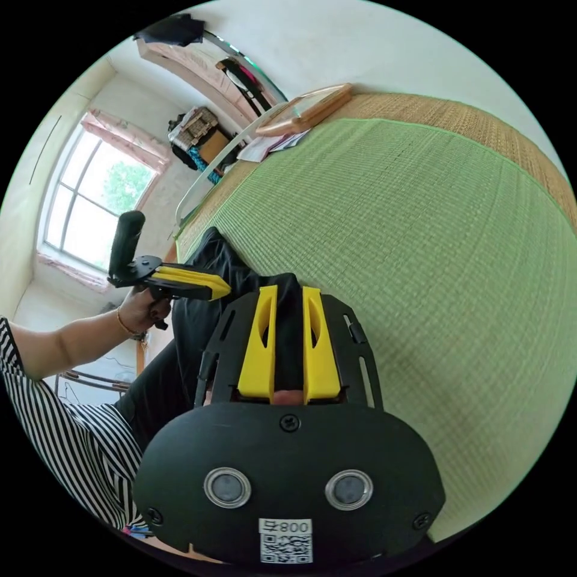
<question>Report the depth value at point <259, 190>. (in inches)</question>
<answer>22.9 in.</answer>
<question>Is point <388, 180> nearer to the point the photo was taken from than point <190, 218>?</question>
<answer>Yep.</answer>
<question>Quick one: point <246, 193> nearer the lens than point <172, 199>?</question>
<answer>Yep.</answer>
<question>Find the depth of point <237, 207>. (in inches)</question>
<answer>24.7 in.</answer>
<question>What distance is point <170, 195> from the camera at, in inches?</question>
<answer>109.2 in.</answer>
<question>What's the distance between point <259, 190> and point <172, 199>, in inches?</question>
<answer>147.9 in.</answer>
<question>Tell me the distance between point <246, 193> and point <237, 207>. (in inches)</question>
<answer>3.1 in.</answer>
